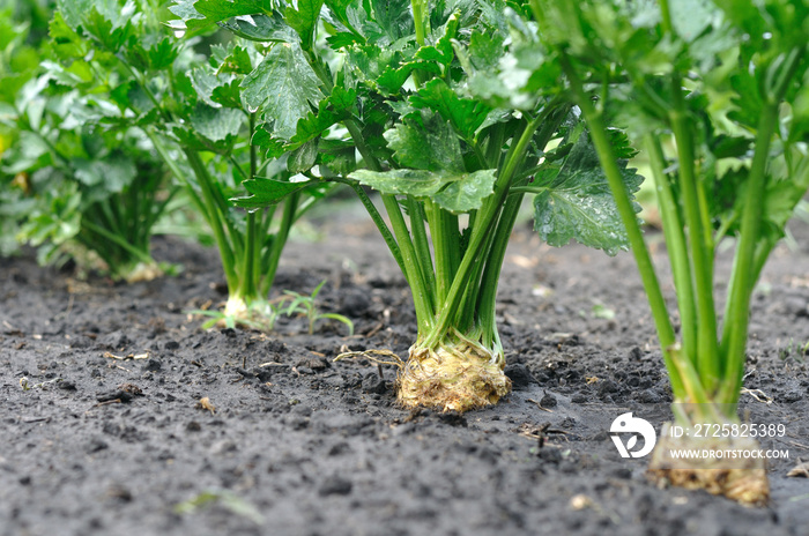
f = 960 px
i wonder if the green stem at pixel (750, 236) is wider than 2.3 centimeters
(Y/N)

N

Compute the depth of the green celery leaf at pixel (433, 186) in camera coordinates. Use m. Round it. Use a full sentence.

From the lens, the green celery leaf at pixel (433, 186) is about 0.78 meters away.

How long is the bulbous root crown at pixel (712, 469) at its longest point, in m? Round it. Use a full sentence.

At full length, the bulbous root crown at pixel (712, 469) measures close to 0.09 meters.

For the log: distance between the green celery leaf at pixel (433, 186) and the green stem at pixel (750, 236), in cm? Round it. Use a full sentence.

From the green celery leaf at pixel (433, 186) to the green stem at pixel (750, 236) it is 25 centimeters.

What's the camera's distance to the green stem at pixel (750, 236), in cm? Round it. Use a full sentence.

The green stem at pixel (750, 236) lies at roughly 68 centimeters from the camera.

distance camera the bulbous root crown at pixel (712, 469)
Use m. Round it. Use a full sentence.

The distance from the camera to the bulbous root crown at pixel (712, 469) is 0.69 meters.

